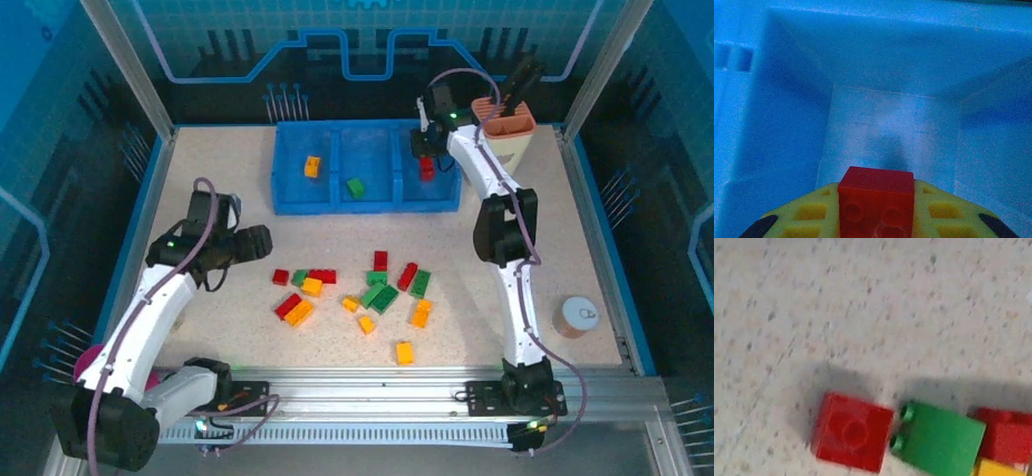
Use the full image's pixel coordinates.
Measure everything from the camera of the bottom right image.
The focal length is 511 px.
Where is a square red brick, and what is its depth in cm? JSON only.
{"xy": [853, 433], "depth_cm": 24.2}
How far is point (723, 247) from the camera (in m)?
0.26
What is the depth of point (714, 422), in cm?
25.0
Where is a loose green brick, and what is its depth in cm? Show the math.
Pixel: (938, 439)
Opposite edges: (926, 472), (946, 408)
Size in pixels = √((946 − 926)² + (472 − 408)²) = 67 px
Real size ≈ 3.2 cm
Depth = focal length × real size ÷ size in pixels = 511 × 3.2 ÷ 67 = 24.4 cm
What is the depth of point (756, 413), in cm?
25.4
